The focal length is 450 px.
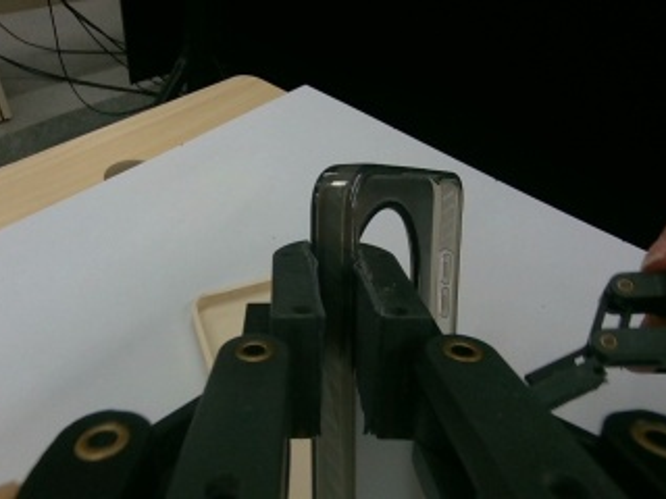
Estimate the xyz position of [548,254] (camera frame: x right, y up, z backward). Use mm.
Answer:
(182, -4, -400)

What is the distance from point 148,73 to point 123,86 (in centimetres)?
33.1

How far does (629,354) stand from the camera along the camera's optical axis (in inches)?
6.37

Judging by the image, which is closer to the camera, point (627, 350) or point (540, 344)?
point (627, 350)

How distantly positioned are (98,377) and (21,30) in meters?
2.18

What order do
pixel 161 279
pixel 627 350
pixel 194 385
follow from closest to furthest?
pixel 627 350, pixel 194 385, pixel 161 279

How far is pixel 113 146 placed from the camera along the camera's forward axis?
1.409 ft

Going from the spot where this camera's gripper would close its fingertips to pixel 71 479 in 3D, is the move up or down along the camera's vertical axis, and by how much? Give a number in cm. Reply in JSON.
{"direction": "down", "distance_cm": 1.7}

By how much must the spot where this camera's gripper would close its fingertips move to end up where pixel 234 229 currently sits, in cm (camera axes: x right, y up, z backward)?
(-7.8, 2.3, -24.1)

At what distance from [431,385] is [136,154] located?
430 mm

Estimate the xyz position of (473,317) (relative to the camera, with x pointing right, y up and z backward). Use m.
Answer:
(0.101, -0.049, -0.338)

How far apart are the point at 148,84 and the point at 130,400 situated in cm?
165.0

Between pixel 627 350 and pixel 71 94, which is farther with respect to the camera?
pixel 71 94

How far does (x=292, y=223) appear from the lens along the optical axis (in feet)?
1.22

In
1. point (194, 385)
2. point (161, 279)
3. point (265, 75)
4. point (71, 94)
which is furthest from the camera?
point (71, 94)

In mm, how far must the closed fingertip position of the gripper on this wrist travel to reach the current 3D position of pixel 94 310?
229

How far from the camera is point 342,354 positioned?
101 mm

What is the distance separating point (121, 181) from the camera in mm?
369

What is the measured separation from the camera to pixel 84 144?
0.42 metres

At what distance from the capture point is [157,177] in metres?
0.38

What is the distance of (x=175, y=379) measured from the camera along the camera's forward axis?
0.26 meters

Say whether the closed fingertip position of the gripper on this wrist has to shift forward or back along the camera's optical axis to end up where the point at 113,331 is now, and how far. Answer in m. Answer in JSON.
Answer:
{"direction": "forward", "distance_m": 0.159}

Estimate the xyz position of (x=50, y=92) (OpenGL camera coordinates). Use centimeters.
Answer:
(-104.0, 58.1, -157.2)

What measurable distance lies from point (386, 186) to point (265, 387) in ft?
0.19

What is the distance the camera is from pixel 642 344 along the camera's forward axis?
0.533 ft

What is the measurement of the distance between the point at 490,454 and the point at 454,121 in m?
1.01

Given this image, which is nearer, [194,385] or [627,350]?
[627,350]
